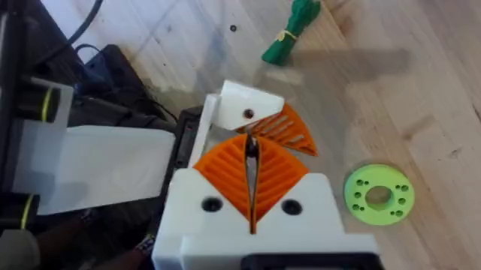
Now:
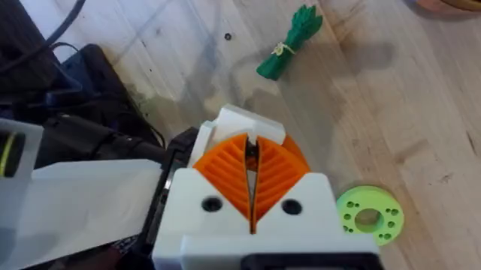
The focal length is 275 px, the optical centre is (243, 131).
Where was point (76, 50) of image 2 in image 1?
[97, 51]
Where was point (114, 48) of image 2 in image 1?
[131, 47]
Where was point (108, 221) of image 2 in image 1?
[127, 180]
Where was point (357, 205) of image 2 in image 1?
[366, 182]
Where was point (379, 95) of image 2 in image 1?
[381, 74]
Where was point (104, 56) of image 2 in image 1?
[123, 55]
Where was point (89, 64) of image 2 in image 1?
[109, 62]
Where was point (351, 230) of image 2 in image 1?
[362, 208]
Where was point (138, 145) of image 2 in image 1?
[153, 121]
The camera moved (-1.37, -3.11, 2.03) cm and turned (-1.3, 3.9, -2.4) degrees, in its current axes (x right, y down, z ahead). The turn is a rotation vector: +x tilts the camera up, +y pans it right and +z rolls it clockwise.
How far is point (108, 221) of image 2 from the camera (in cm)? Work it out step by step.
In image 1: (127, 180)
Lens distortion: small
Without the rotation = (127, 180) rotated by (1.3, -3.9, 2.4) degrees = (103, 170)
Disparity in y = 170 - 221 = -51 px
Pixels from centre = 170 - 131 = 39 px
Depth = (focal length * move down - pixels from centre * move ahead) / disparity = (275 * (-3.11) - 39 * 2.03) / (-51) = (-855.25 - 79.17) / (-51) = -934.42 / (-51) = 18.3 cm
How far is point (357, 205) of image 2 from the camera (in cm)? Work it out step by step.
In image 1: (366, 182)
Lens distortion: small
Without the rotation = (366, 182) rotated by (1.3, -3.9, 2.4) degrees = (342, 179)
Disparity in y = 179 - 205 = -26 px
Pixels from centre = 179 - 131 = 48 px
Depth = (focal length * move down - pixels from centre * move ahead) / disparity = (275 * (-3.11) - 48 * 2.03) / (-26) = (-855.25 - 97.44) / (-26) = -952.69 / (-26) = 36.6 cm
